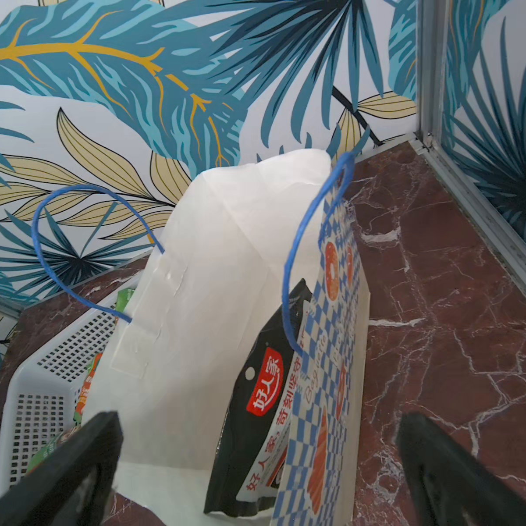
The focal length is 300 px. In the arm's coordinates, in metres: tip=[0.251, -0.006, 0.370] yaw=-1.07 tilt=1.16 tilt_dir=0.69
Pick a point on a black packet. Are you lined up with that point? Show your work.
Black packet: pixel (264, 396)
Spot straight below the gripper: (374, 484)
Error right in the image ≈ -0.050 m
Error up in the image ≈ 0.043 m
Image right, in the arm's axes = (cos(yaw), sin(yaw)) = (cos(-1.07), sin(-1.07)) = (0.480, -0.877)
Image up, in the arm's axes = (-sin(yaw), cos(yaw)) = (0.877, 0.480)
Move = error right · image right + error up · image up = -0.050 · (0.480, -0.877) + 0.043 · (0.877, 0.480) = (0.014, 0.064) m
Goal = tip + move = (0.251, -0.006) + (0.014, 0.064) = (0.265, 0.058) m
Distance to move = √(0.014² + 0.064²) = 0.066 m
Lined up (within 0.02 m)? 0.066 ≥ 0.02, so no
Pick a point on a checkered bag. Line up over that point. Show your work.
Checkered bag: pixel (207, 319)
Spot straight below the gripper: (374, 484)
Error right in the image ≈ -0.157 m
Error up in the image ≈ 0.157 m
Image right, in the arm's axes = (cos(yaw), sin(yaw)) = (cos(-1.07), sin(-1.07)) = (0.480, -0.877)
Image up, in the arm's axes = (-sin(yaw), cos(yaw)) = (0.877, 0.480)
Move = error right · image right + error up · image up = -0.157 · (0.480, -0.877) + 0.157 · (0.877, 0.480) = (0.062, 0.213) m
Goal = tip + move = (0.251, -0.006) + (0.062, 0.213) = (0.313, 0.207) m
Distance to move = √(0.062² + 0.213²) = 0.222 m
Already lined up (within 0.02 m)? 0.222 ≥ 0.02, so no
